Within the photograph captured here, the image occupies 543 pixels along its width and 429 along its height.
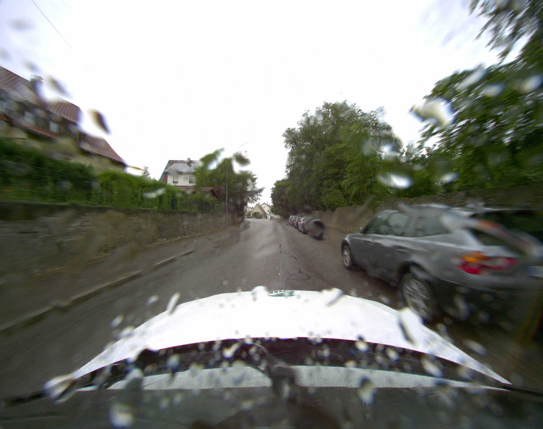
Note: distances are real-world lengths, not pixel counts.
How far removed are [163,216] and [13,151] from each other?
5588 mm

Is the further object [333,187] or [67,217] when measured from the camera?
[333,187]

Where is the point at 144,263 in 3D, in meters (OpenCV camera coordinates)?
(-4.15, 1.56, 6.43)

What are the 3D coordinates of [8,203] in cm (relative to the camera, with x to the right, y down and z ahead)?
(-630, -23, 480)

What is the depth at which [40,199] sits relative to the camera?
218 inches

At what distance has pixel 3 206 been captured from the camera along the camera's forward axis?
4324 millimetres

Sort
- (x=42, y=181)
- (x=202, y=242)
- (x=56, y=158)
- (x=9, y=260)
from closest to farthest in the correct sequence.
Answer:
1. (x=9, y=260)
2. (x=42, y=181)
3. (x=56, y=158)
4. (x=202, y=242)

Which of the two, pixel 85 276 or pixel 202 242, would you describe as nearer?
pixel 85 276

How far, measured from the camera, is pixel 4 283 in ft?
14.0

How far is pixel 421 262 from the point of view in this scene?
2769 millimetres

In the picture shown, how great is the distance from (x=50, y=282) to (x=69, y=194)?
348 cm

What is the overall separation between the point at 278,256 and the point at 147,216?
6.29 metres

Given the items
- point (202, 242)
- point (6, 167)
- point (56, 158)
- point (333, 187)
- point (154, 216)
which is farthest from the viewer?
point (333, 187)

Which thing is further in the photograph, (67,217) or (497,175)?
(497,175)

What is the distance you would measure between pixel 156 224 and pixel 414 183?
13.3 meters

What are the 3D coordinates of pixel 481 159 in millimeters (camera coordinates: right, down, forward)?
(5525, -1431, 5447)

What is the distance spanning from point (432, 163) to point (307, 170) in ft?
81.8

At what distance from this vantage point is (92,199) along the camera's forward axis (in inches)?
304

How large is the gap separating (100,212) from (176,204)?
5.57 meters

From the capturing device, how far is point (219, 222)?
20.7 meters

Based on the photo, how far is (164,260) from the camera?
6.83 meters

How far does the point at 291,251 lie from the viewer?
8.56 m

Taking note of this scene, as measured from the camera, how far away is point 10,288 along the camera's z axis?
4247 mm
